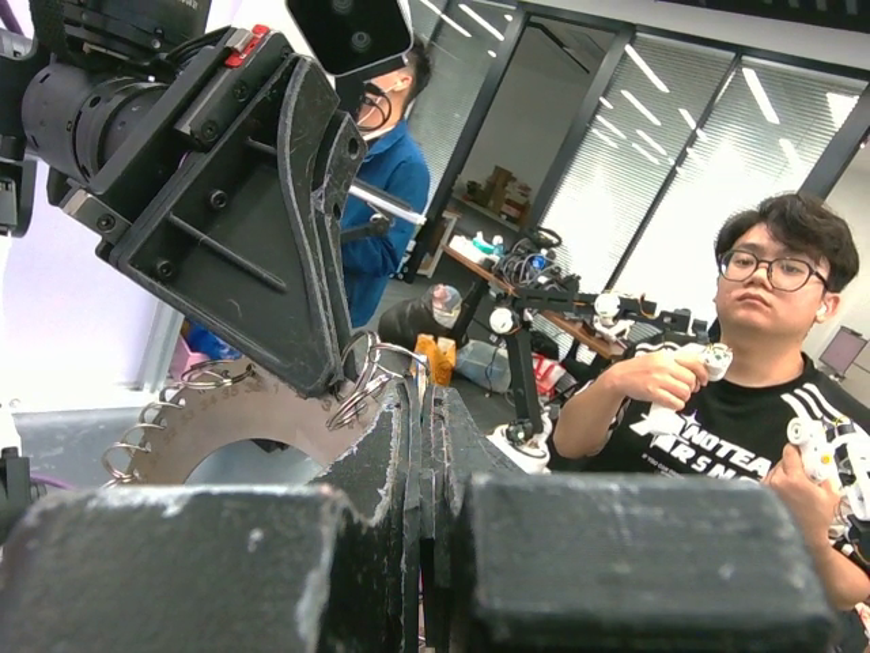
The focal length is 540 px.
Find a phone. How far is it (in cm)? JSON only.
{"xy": [351, 34], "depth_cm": 21.8}
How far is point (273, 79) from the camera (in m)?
0.184
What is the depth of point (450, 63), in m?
4.752
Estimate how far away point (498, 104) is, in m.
4.561
